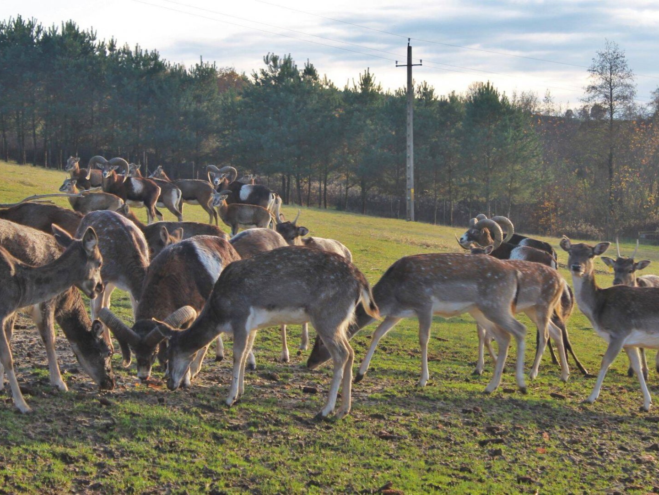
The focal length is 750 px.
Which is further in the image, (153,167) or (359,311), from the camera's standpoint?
(153,167)

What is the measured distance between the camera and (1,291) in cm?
677

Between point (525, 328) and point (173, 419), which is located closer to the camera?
point (173, 419)

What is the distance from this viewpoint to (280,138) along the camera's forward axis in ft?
178

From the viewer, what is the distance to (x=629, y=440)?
8059 millimetres

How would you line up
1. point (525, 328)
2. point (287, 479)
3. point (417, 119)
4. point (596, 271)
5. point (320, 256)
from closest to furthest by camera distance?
point (287, 479) → point (320, 256) → point (525, 328) → point (596, 271) → point (417, 119)

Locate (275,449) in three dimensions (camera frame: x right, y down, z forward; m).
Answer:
(-0.48, 1.79, 6.69)

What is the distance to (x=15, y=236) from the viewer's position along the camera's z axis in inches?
338

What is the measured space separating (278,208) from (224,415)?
828 inches

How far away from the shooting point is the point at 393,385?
941 centimetres

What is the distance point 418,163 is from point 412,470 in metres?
49.8

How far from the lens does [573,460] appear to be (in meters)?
7.29

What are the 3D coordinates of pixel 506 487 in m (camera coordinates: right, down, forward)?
(1.52, 2.06, 6.41)

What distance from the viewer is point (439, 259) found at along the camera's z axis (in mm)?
10276

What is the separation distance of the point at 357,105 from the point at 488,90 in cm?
1005

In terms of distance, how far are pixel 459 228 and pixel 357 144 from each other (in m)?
11.9

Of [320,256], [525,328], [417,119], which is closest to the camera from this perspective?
[320,256]

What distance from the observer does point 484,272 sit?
10.1 meters

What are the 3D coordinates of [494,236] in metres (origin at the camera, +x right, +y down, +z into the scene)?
(4.23, -0.29, 19.24)

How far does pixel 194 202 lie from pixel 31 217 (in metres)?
16.2

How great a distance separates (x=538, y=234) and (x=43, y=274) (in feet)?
184

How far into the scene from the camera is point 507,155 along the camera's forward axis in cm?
5368
